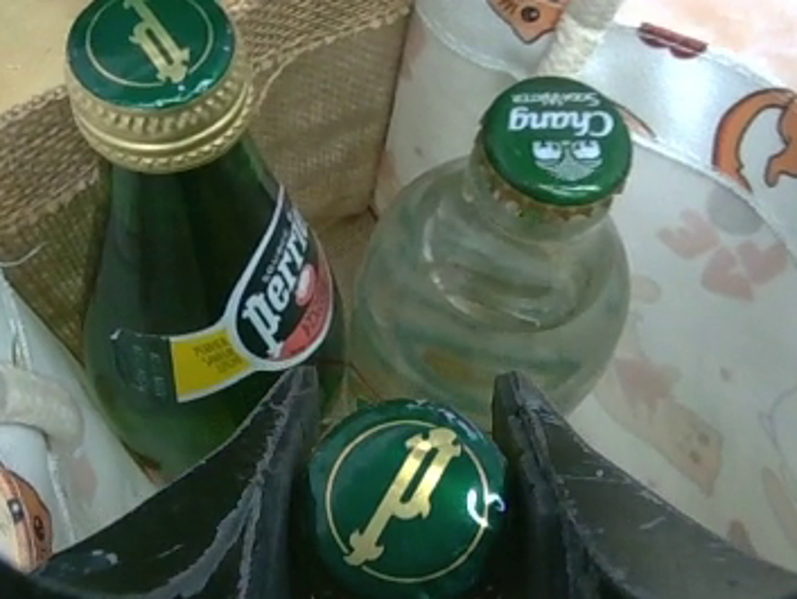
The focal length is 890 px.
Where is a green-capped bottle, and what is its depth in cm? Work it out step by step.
Location: (403, 500)
Edge pixels: (315, 594), (496, 590)
Apparent size = √((496 − 315)² + (594 − 590)²) = 181 px
Physical size ≈ 2.1 cm
Depth = focal length × physical size ÷ apparent size = 890 × 2.1 ÷ 181 = 10.3 cm
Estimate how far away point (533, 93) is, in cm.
15.4
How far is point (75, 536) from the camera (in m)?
0.156
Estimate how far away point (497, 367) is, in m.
0.192
